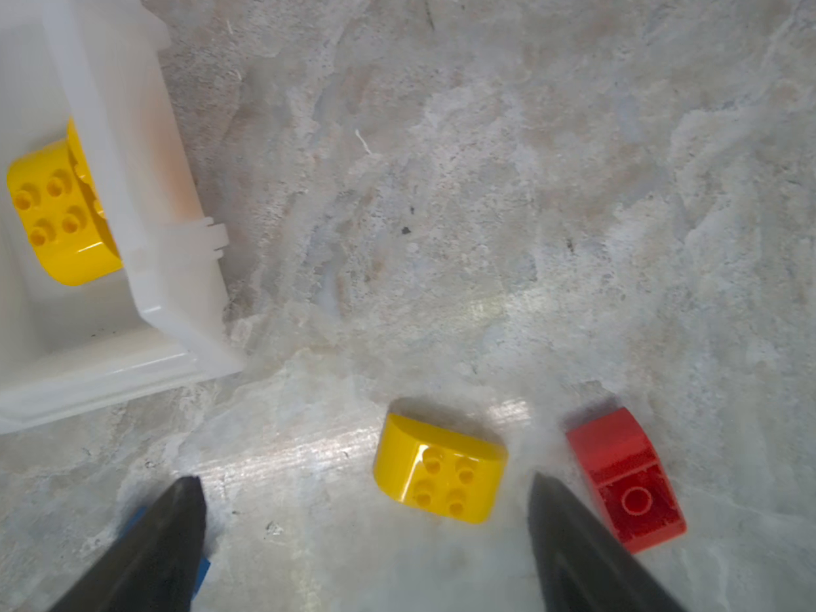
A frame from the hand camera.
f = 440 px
<question>From the camera's view, which of left or right makes the statement 'the red lego located at (615,453) lies to the ___ of the yellow lego located at (436,469)' untrue?</question>
<answer>Left.</answer>
<question>If this photo were flipped horizontally, which side of the red lego located at (615,453) would the yellow lego located at (436,469) appear on, right or left?</question>
<answer>Right.</answer>
